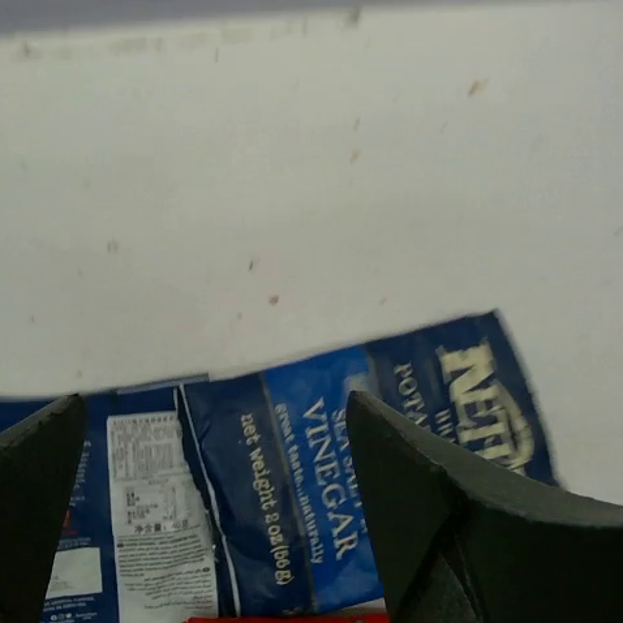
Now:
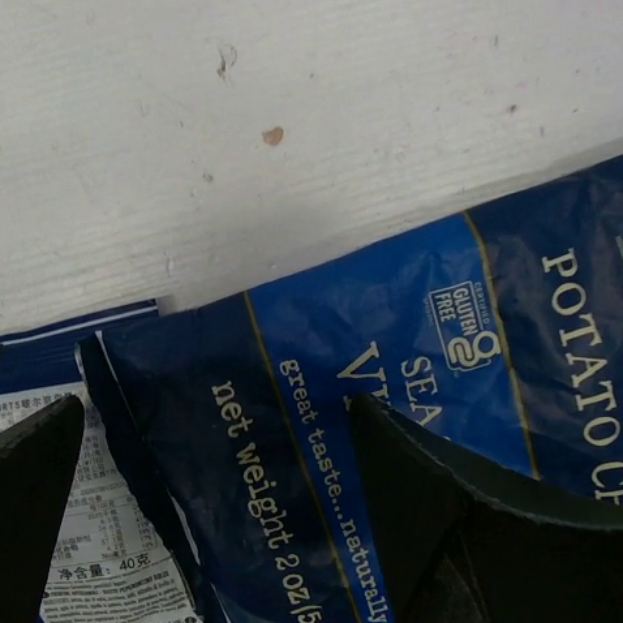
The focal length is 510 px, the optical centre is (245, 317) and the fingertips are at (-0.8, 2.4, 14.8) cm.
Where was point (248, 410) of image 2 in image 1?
[259, 430]
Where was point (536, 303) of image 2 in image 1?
[393, 387]
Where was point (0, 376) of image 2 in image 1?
[118, 406]
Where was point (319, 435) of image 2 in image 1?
[295, 448]
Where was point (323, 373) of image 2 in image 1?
[297, 413]
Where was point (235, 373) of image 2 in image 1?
[253, 410]
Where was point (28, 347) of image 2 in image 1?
[132, 394]
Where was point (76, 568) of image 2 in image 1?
[146, 525]
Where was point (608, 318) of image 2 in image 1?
[426, 396]
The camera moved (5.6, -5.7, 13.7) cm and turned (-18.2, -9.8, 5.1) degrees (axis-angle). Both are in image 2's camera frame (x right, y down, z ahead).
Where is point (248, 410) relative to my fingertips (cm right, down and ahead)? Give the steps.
Same point in image 1: (259, 430)
Lens distortion: small
Corrected for the turn = (259, 430) rotated by (18.2, 9.8, -5.1) degrees = (350, 261)
Parallax in y = 261 - 410 = -149 px
Pixels from centre = 261 - 317 = -56 px
Depth = (focal length · move down - pixels from centre · move ahead) / parallax = (510 · (-5.7) - (-56) · 13.7) / (-149) = (-2907 - (-767.2)) / (-149) = -2139.8 / (-149) = 14.4 cm
Right of the camera = (x - centre x) · depth / focal length = (248 - 245) · 14.4 / 510 = 0.1 cm
Down from the camera = (y - centre y) · depth / focal length = (410 - 317) · 14.4 / 510 = 2.6 cm
From the fingertips = (right, down, depth) - fingertips = (0.1, 2.6, 14.4) - (-0.8, 2.4, 14.8) = (0.9, 0.2, -0.4) cm
Would the fingertips close on that exact spot? yes
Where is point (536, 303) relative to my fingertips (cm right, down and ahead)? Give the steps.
Same point in image 1: (393, 387)
Lens distortion: small
Corrected for the turn = (393, 387) rotated by (18.2, 9.8, -5.1) degrees = (495, 204)
Parallax in y = 204 - 303 = -99 px
Pixels from centre = 204 - 317 = -113 px
Depth = (focal length · move down - pixels from centre · move ahead) / parallax = (510 · (-5.7) - (-113) · 13.7) / (-99) = (-2907 - (-1548.1)) / (-99) = -1358.9 / (-99) = 13.7 cm
Right of the camera = (x - centre x) · depth / focal length = (536 - 245) · 13.7 / 510 = 7.8 cm
Down from the camera = (y - centre y) · depth / focal length = (303 - 317) · 13.7 / 510 = -0.4 cm
From the fingertips = (right, down, depth) - fingertips = (7.8, -0.4, 13.7) - (-0.8, 2.4, 14.8) = (8.6, -2.8, -1.1) cm
Would the fingertips close on that exact spot? no
